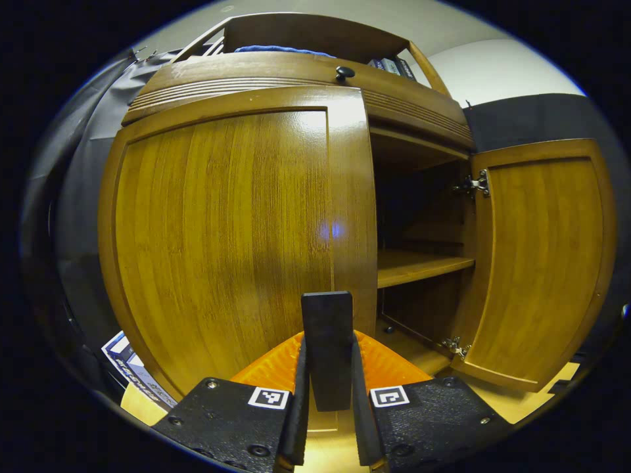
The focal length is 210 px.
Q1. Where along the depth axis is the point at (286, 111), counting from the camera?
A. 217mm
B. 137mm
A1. B.

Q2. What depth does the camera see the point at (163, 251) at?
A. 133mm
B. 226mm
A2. A.

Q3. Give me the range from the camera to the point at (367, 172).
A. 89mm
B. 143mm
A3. B.

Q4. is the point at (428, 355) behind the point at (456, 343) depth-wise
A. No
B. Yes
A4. B.

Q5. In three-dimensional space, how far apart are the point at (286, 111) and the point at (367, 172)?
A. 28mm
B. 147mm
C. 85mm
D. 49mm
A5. C.

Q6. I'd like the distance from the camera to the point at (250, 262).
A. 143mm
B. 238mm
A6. A.

